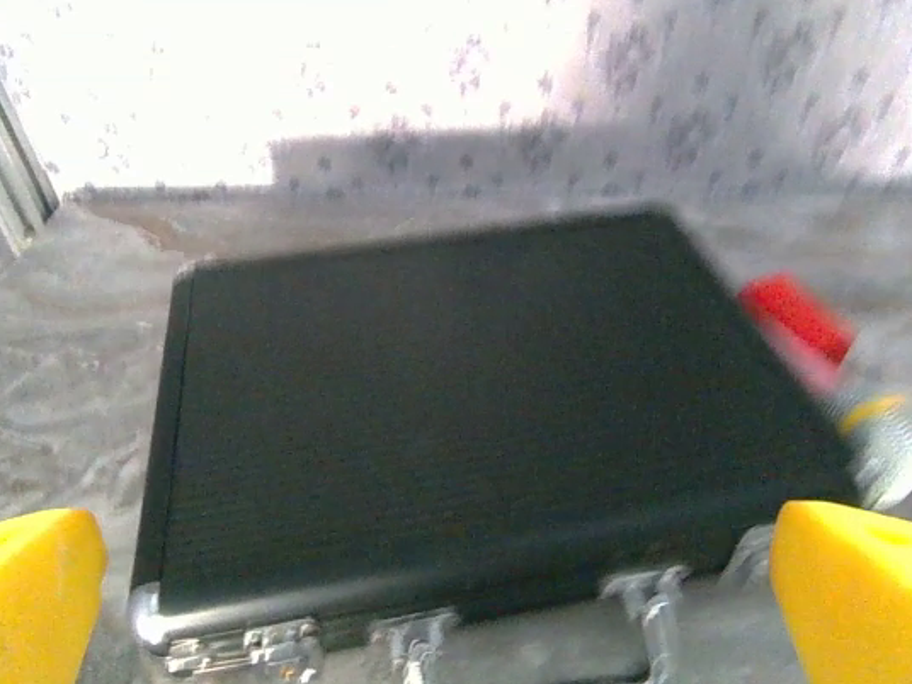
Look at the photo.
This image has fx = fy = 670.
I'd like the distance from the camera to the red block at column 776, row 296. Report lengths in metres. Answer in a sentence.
It's roughly 0.392 meters from the lens.
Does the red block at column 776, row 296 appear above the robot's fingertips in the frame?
Yes.
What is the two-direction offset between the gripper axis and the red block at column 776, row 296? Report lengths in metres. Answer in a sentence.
The gripper should go 0.204 meters right and 0.099 meters down.
